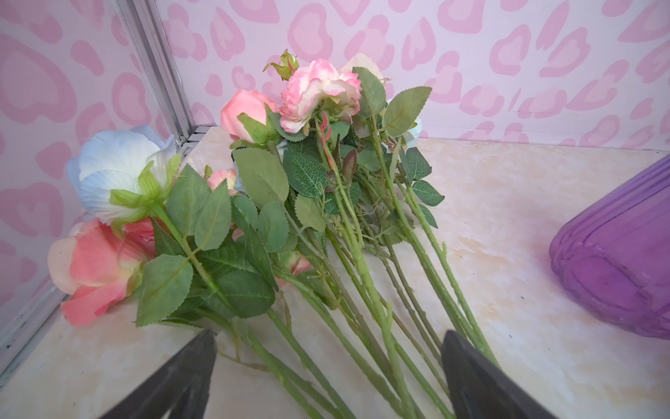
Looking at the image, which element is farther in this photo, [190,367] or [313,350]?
[313,350]

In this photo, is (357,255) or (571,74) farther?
(571,74)

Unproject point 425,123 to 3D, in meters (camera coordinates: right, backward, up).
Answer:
(0.185, -0.444, 0.151)

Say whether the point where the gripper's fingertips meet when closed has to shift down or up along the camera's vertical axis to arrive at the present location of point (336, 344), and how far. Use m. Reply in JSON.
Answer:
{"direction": "down", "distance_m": 0.049}

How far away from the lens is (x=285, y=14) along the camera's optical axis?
13.61 inches

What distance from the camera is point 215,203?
0.187m

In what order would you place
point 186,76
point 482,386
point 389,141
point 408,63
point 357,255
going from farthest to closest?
point 186,76 > point 408,63 > point 389,141 > point 357,255 > point 482,386

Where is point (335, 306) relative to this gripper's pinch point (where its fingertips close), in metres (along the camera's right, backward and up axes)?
(0.005, -0.073, -0.015)

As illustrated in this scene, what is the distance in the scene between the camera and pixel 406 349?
18.3 centimetres

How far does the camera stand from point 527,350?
186 millimetres

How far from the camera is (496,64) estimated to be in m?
0.379

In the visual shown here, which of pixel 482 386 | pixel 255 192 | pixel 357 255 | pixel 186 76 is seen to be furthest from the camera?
pixel 186 76

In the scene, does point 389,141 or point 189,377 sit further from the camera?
point 389,141

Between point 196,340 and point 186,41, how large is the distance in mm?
447

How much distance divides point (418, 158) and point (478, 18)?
0.236 metres

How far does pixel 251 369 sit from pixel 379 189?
0.184 m

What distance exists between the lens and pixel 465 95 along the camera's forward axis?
0.410 metres

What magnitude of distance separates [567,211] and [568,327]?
169 millimetres

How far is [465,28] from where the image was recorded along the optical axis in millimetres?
350

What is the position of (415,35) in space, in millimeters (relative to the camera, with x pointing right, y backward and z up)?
(134, -357, 248)

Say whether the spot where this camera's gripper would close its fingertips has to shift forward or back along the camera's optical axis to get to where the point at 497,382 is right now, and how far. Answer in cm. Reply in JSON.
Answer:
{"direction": "back", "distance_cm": 2.8}

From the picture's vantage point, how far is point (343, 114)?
232 millimetres

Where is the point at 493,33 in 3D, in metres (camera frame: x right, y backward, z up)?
(0.251, -0.353, 0.248)

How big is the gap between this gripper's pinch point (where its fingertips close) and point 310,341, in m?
0.102

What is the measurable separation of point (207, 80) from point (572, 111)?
2.141 ft

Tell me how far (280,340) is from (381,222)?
0.440ft

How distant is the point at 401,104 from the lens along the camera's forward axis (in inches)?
8.57
